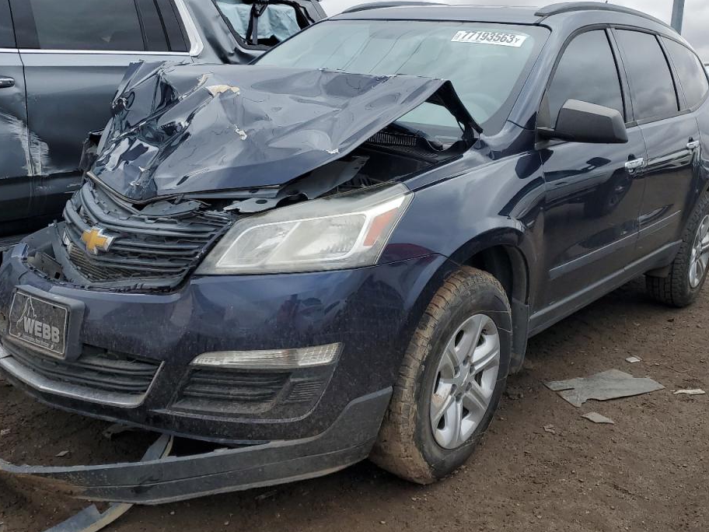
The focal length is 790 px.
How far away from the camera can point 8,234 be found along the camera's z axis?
432 cm

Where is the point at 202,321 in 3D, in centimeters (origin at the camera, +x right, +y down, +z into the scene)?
(-43, 16, 221)

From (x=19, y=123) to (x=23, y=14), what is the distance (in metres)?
0.62

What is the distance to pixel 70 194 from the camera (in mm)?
4411

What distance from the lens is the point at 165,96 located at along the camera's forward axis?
311 cm

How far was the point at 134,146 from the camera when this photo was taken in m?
2.90

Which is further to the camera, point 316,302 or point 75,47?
point 75,47

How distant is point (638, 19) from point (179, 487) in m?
3.56

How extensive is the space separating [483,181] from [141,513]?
1591 mm

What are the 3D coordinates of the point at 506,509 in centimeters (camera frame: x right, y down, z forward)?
(51, 82, 266)

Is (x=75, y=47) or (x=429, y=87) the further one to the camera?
(x=75, y=47)

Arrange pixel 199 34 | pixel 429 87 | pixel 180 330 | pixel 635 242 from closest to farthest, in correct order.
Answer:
pixel 180 330 → pixel 429 87 → pixel 635 242 → pixel 199 34

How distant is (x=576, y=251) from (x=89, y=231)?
2.02 m

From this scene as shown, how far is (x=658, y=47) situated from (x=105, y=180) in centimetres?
325

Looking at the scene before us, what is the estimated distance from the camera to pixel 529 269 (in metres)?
3.06

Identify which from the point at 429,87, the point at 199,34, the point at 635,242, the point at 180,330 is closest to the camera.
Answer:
the point at 180,330

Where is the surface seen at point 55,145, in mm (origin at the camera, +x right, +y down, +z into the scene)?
(-1652, -663, 4331)

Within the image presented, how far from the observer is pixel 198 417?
223 cm

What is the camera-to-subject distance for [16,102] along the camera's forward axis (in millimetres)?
4145

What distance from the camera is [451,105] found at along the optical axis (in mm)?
2861

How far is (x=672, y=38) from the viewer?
4.86m

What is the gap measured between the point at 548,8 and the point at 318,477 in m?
2.33

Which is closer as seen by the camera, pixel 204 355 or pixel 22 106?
pixel 204 355
